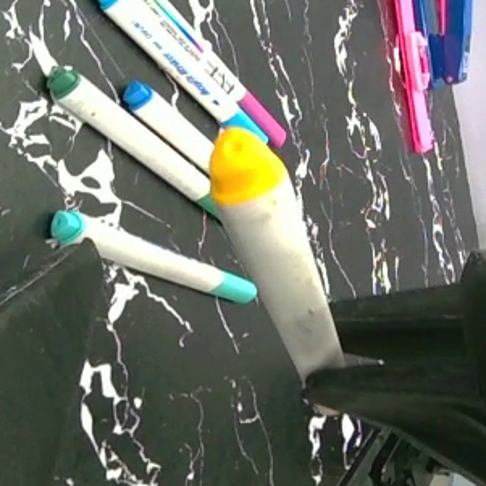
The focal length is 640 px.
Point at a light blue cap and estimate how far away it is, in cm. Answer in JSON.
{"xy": [236, 289], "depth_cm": 31.6}
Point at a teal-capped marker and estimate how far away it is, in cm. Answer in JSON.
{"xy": [118, 246], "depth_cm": 25.3}
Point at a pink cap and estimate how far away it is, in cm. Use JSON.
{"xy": [275, 133], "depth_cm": 35.2}
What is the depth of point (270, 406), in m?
0.346
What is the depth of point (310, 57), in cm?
41.3
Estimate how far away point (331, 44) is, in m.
0.440
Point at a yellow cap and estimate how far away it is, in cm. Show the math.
Pixel: (247, 168)
Edge pixels: (210, 166), (283, 166)
Apparent size = 283 − 210 = 73 px
Physical size ≈ 1.2 cm
Depth = focal length × physical size ÷ apparent size = 640 × 1.2 ÷ 73 = 10.5 cm
